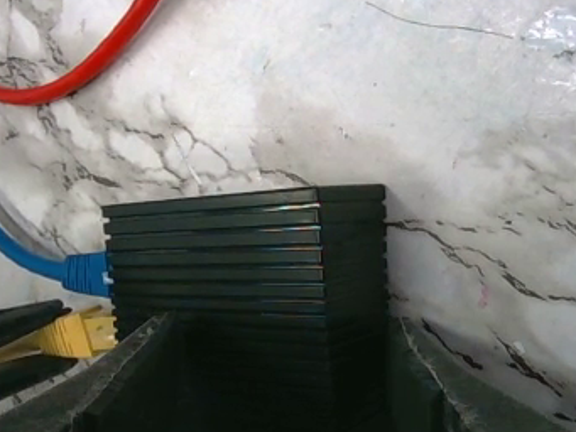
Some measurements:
Find the distance between the spot at <352, 81> and the camera. Roughly is fine. Write numbers in words.
Six inches
Is the spot at <438, 286> or the spot at <63, 409> the nearer one?
The spot at <63, 409>
Estimate depth: the spot at <115, 415>. Roughly is fine. Write numbers in words.
Four inches
how far is the spot at <115, 415> from the spot at <412, 124> in real life
Roughly is fine. Write numbers in words.
Four inches
What distance separates the spot at <412, 124> from the camera? Roughly is fine. Write numbers in words.
Six inches
I need the actual distance from the spot at <438, 286> to the spot at <198, 176>, not the on-screen one. Roughly is fine. Write numbers in words.
Three inches
